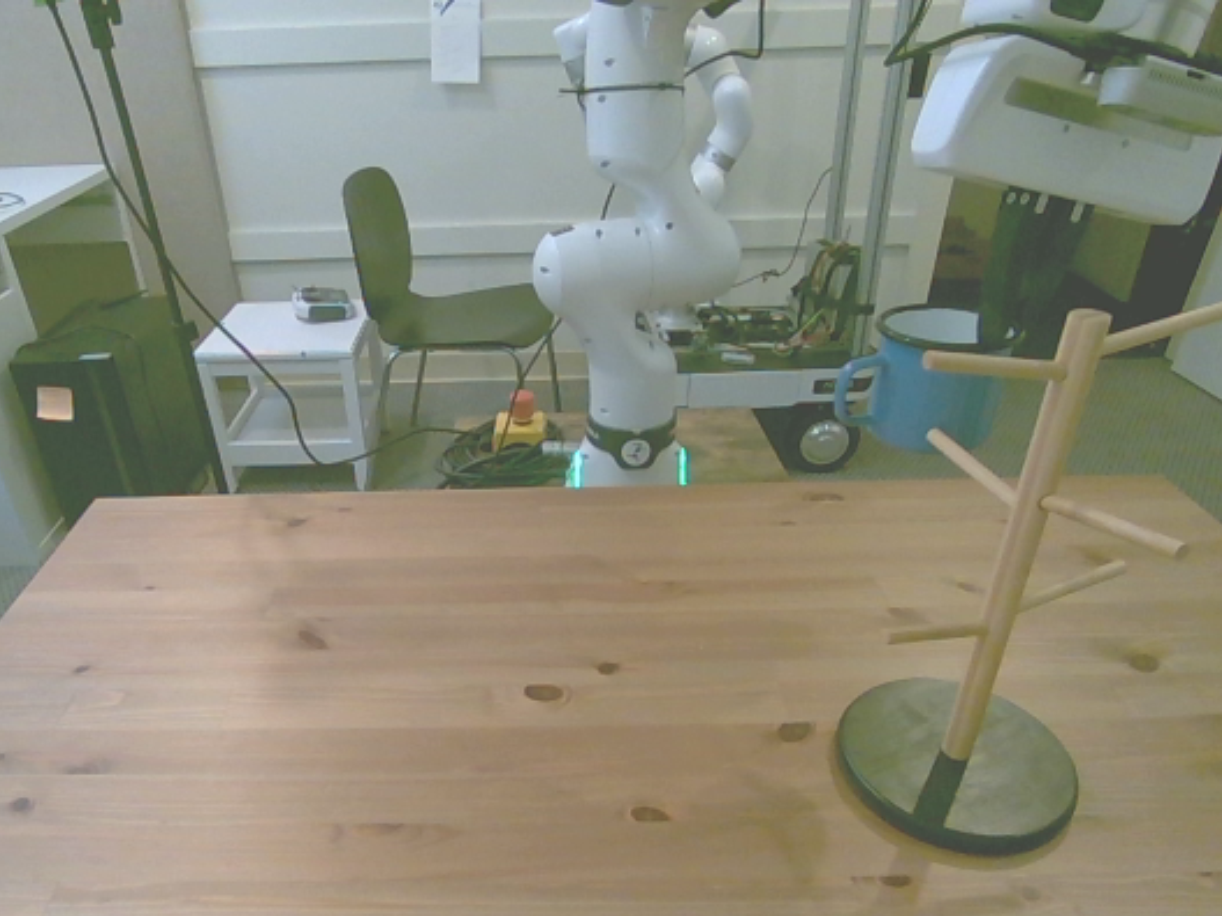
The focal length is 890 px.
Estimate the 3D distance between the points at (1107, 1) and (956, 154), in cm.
10.0
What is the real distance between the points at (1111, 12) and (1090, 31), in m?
0.012
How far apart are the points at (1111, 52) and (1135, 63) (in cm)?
1.4
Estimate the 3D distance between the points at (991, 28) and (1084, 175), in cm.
10.5
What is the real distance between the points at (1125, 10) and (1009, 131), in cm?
7.5
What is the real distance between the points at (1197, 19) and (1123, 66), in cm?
3.8
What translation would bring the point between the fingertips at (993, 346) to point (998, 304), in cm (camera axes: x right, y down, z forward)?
-0.7, -2.3, -1.8
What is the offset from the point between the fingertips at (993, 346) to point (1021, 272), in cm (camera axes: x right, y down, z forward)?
0.1, -4.0, -3.0
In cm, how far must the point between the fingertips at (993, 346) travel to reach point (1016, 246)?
6.6
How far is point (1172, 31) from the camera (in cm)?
49.4
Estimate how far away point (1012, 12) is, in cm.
50.0
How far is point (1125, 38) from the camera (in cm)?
49.7
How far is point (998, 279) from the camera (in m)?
0.582
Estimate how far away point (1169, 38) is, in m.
0.495
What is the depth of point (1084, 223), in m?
0.566
